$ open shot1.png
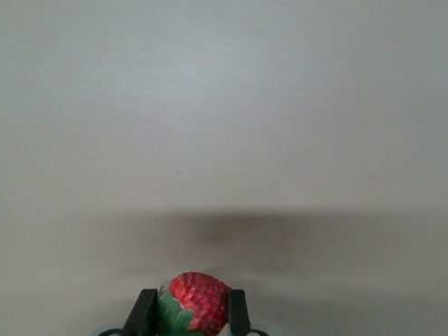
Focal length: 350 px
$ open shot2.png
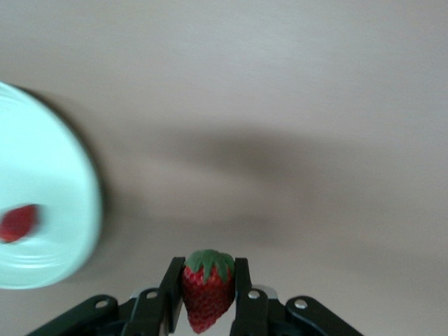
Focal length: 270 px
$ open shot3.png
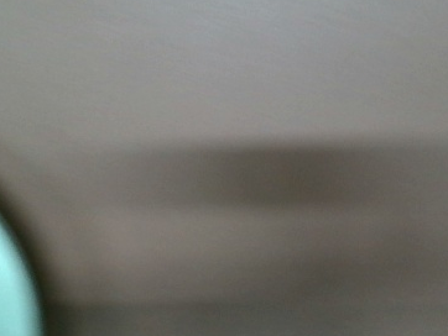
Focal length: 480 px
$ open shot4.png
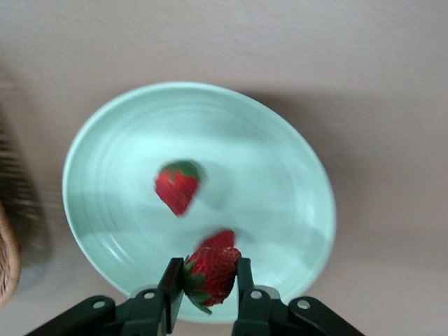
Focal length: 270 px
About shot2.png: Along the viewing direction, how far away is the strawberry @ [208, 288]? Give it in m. around 0.130 m
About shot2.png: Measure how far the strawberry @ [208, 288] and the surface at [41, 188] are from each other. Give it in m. around 0.211 m
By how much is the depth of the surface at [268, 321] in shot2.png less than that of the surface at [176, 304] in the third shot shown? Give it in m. 0.139 m
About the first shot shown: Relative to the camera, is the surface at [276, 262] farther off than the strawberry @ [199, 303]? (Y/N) Y
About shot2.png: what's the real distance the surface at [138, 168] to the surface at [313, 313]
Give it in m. around 0.188 m
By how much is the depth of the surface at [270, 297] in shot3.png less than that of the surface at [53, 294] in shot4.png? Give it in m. 0.049 m
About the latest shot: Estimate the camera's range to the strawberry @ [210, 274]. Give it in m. around 0.146 m
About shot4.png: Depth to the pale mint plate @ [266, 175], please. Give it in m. around 0.197 m
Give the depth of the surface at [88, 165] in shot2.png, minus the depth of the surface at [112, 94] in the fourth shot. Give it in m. 0.032 m
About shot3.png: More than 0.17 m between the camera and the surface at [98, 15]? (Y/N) Y
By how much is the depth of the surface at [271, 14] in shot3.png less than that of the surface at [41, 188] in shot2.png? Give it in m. 0.042 m
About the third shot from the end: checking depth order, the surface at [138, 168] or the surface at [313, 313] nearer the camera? the surface at [313, 313]
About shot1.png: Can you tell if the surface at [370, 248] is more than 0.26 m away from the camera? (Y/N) N
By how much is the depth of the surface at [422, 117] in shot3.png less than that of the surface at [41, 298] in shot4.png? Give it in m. 0.078 m
